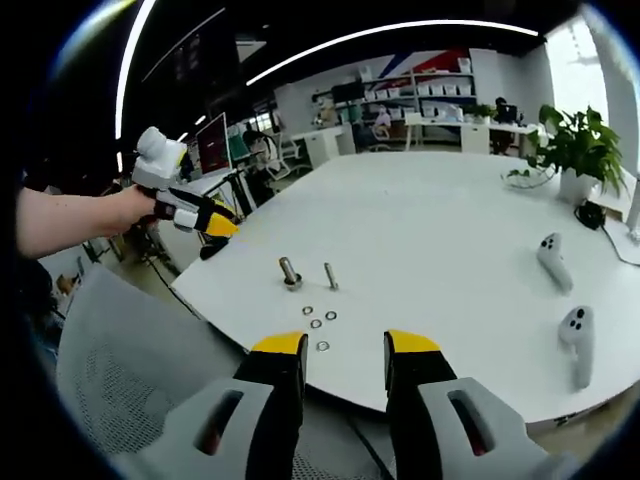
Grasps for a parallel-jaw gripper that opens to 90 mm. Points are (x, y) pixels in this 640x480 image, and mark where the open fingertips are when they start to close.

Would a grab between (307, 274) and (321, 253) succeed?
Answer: No

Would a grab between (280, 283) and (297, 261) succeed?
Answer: Yes

